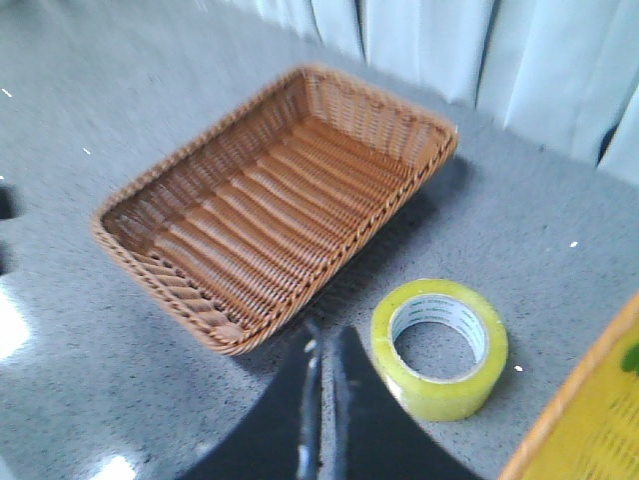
Question: With a close-up lens at one fixed working distance, which of the basket near x=243, y=222 or the tape would take more scanning to image completely? Return JSON.
Answer: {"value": "the basket"}

Question: If each had a box made to fit it snugly and you swapped their boxes, which would rattle around loosely, the basket near x=243, y=222 or the tape? Return JSON.
Answer: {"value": "the tape"}

Question: Which vertical edge of the picture, left or right, is nearest to the tape? Return JSON.
Answer: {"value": "right"}

